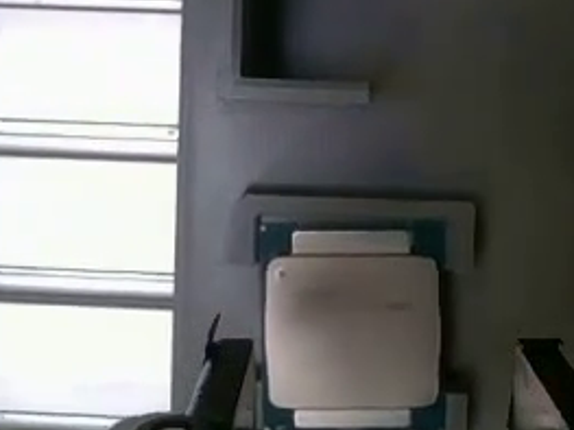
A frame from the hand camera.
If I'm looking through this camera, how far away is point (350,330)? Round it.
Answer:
Its depth is about 21 cm.
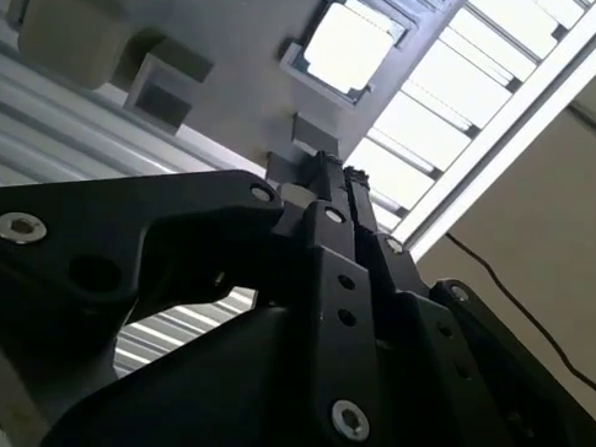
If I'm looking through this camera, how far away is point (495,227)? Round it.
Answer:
Its depth is about 134 cm.
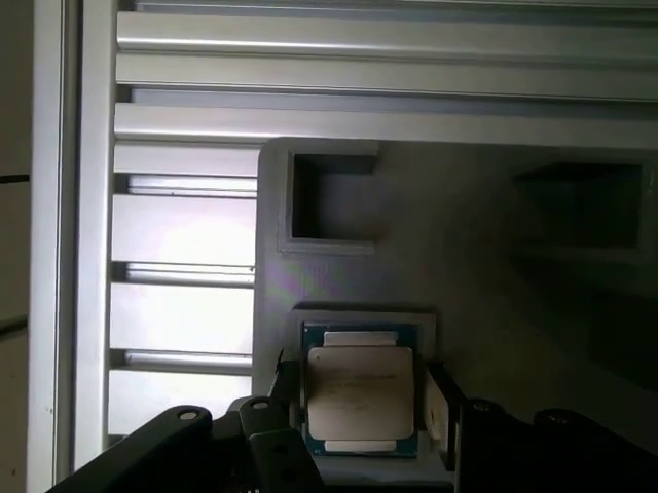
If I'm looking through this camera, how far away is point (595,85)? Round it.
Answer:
Its depth is about 18 cm.
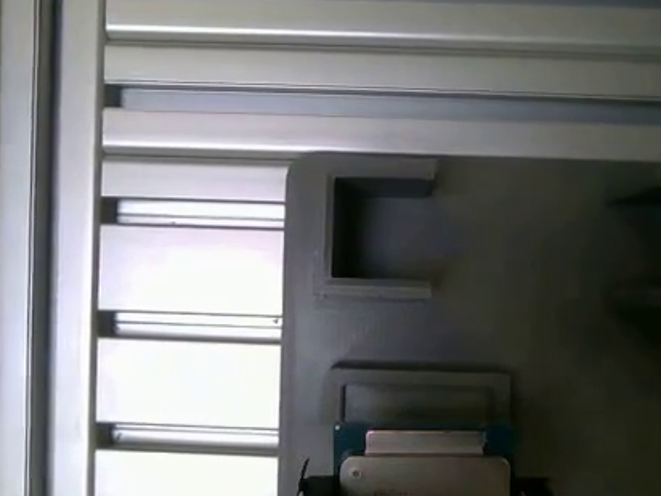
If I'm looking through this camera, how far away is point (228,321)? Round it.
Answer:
Its depth is about 22 cm.
